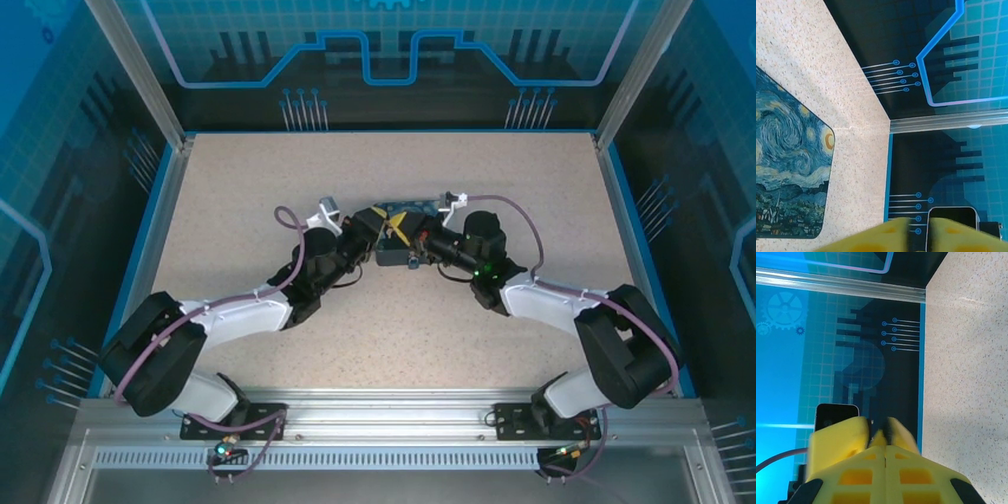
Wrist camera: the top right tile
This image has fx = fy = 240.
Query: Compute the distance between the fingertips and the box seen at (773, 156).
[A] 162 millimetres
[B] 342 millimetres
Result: A
